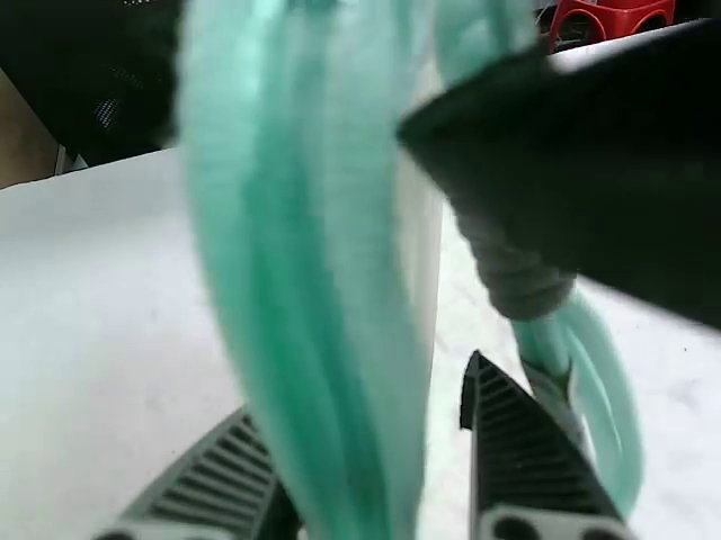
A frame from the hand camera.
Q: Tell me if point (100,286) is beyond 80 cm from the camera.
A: no
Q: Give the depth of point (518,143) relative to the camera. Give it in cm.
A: Close to 6.4 cm.
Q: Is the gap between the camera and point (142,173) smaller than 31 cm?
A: no
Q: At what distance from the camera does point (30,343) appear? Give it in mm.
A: 306 mm.
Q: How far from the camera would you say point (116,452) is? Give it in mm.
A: Estimated at 250 mm.
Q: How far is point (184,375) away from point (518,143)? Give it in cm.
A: The distance is about 25.5 cm.
